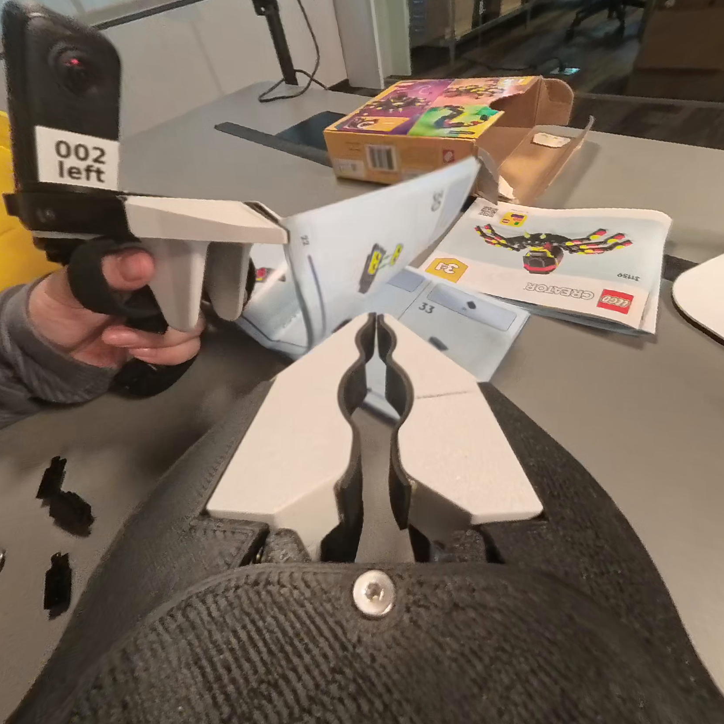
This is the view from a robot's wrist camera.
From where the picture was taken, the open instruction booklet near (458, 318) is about 0.212 meters away.
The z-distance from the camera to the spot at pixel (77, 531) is 0.185 meters.
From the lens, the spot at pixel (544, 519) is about 0.064 meters away.
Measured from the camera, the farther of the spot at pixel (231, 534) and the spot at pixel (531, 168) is the spot at pixel (531, 168).
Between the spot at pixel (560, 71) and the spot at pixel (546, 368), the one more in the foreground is the spot at pixel (546, 368).
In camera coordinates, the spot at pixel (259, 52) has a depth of 2.509 meters.
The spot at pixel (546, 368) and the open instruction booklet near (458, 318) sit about 0.057 meters from each other.
